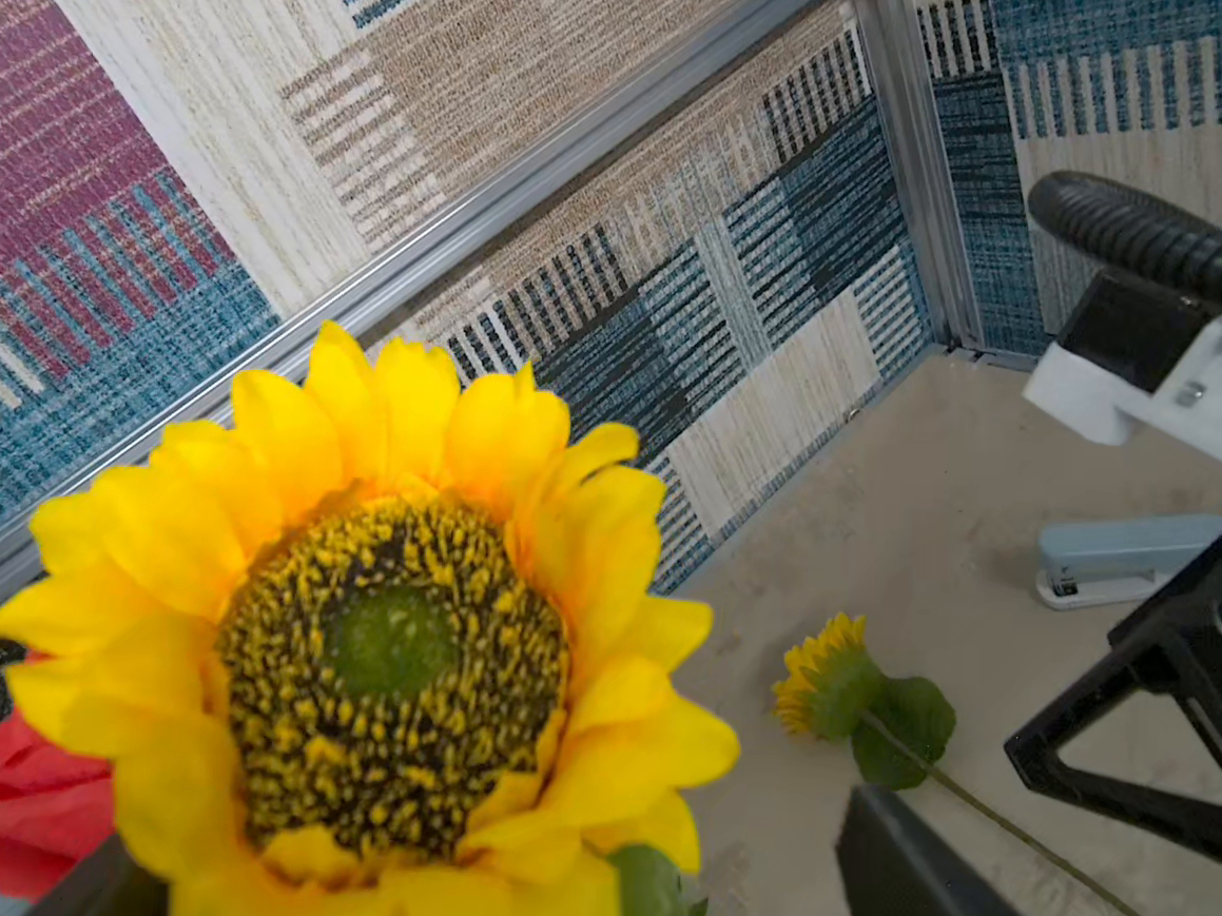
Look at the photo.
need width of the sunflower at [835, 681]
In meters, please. 0.071 m
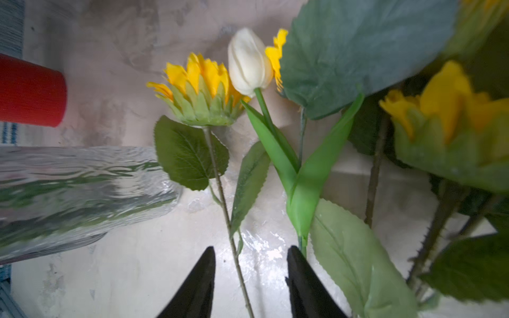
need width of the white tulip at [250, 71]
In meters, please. 0.030 m
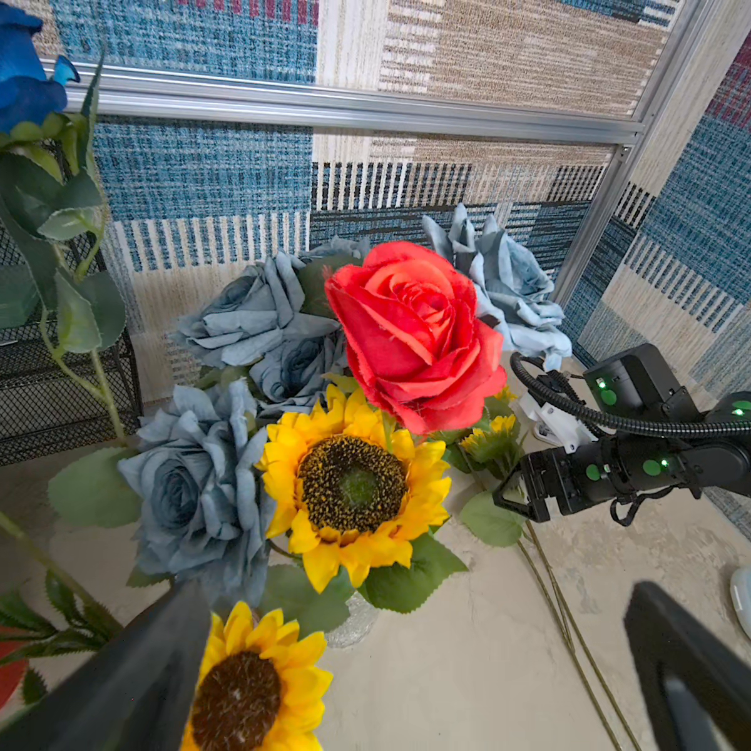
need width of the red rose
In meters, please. 0.054 m
